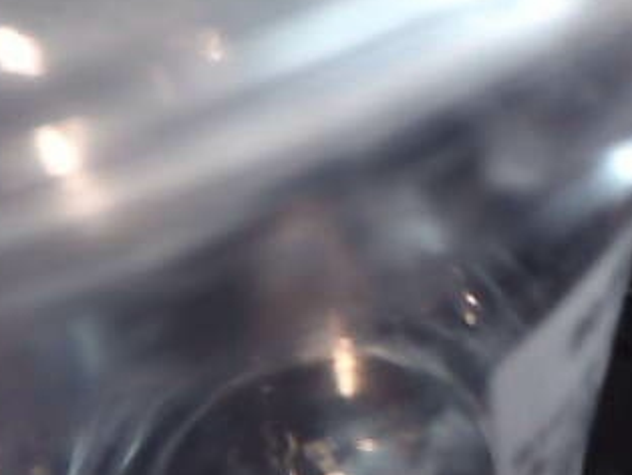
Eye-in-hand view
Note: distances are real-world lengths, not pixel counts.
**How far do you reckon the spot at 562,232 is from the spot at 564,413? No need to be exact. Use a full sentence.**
The distance of the spot at 562,232 from the spot at 564,413 is about 4 cm.

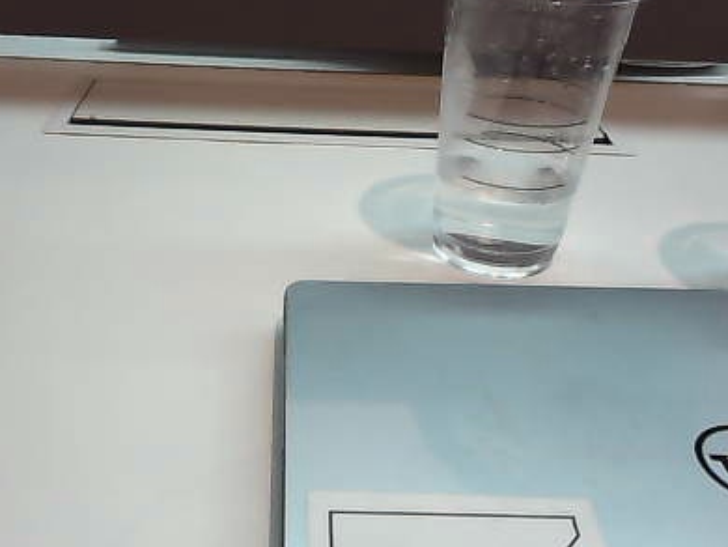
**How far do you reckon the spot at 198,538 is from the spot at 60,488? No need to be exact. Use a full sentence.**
The distance of the spot at 198,538 from the spot at 60,488 is about 5 cm.

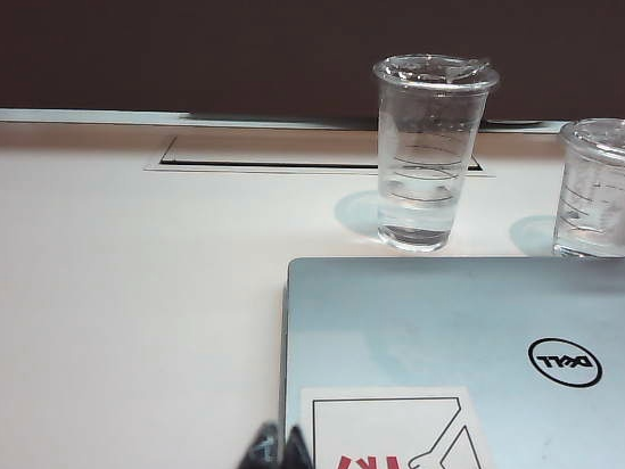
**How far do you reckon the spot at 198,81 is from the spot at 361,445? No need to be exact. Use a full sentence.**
The distance of the spot at 198,81 from the spot at 361,445 is about 54 cm.

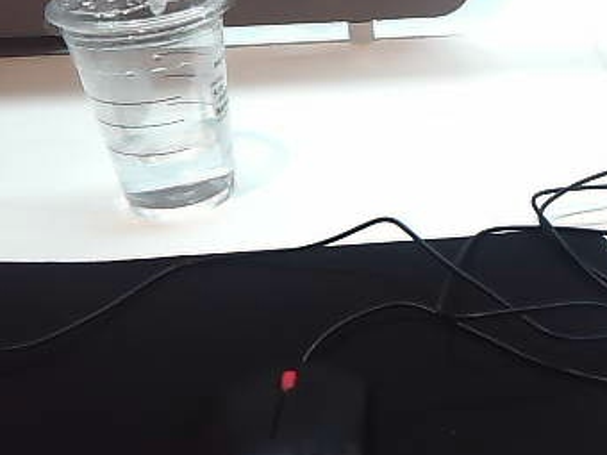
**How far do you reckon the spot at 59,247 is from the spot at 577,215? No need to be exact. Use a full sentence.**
The distance of the spot at 59,247 from the spot at 577,215 is about 28 cm.

